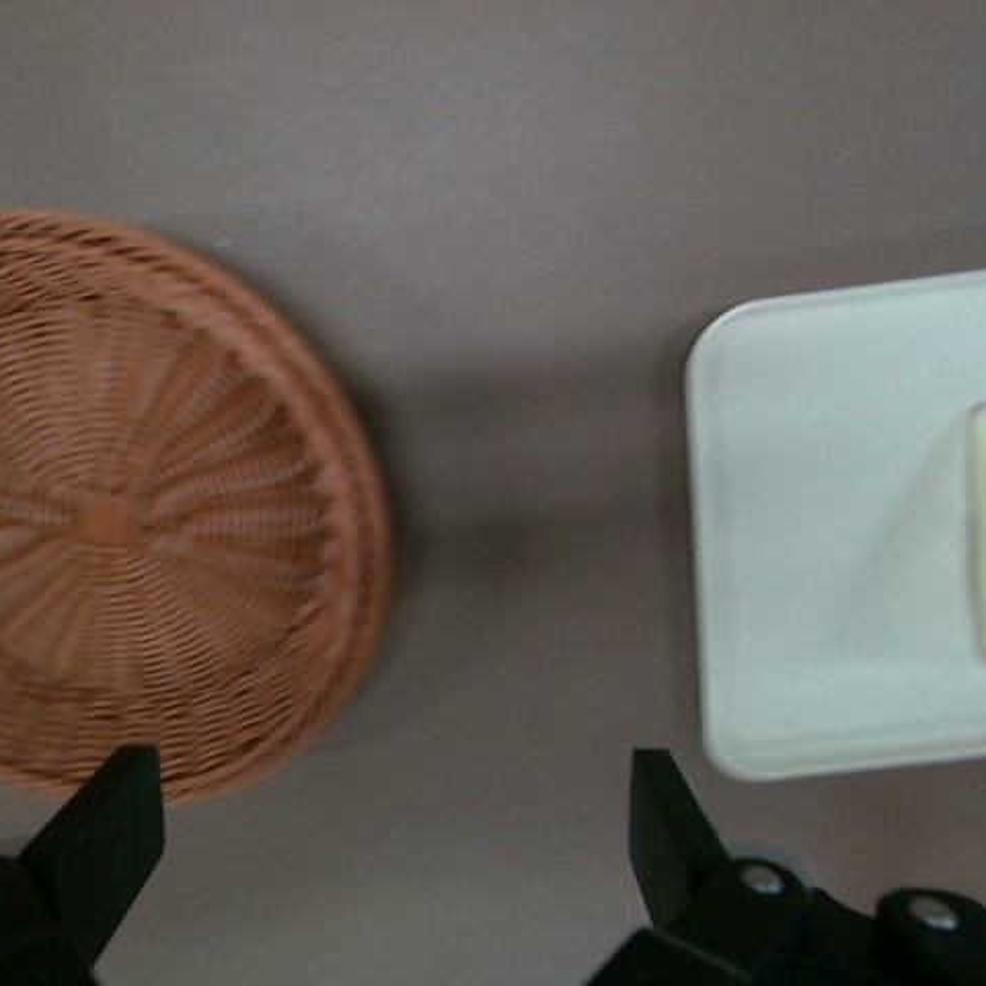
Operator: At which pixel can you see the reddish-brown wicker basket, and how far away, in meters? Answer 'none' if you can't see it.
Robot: (68, 516), 0.413 metres
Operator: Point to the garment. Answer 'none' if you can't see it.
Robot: none
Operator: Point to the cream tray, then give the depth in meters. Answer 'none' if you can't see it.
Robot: (806, 535), 0.417 metres
